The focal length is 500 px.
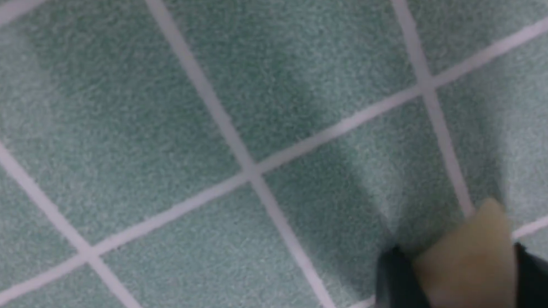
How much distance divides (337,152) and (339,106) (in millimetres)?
11

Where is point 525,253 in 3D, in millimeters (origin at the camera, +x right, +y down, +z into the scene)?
(55, 22, 111)

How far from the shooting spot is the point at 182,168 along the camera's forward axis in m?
0.109

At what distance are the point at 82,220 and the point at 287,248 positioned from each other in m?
0.048

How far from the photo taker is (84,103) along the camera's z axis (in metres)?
0.099

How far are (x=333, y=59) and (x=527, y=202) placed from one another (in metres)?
0.066

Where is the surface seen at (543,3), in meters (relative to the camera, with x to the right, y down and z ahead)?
(0.056, -0.032, 0.108)

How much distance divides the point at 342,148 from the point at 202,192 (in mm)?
33

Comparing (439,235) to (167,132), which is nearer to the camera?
(167,132)

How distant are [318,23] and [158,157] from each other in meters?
0.043

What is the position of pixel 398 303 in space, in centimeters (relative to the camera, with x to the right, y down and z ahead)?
(2.3, 2.7, 9.1)

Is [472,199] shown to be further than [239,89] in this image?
Yes

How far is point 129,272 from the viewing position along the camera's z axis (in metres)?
0.117

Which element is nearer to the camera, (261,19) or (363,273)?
(261,19)

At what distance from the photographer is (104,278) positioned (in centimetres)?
11.6

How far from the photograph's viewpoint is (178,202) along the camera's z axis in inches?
4.40

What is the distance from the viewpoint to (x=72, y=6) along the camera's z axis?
92 millimetres

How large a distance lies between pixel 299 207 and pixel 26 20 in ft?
0.225

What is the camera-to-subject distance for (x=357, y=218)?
12.2 centimetres

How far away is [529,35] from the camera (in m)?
0.111

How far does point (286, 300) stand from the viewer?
0.129 metres
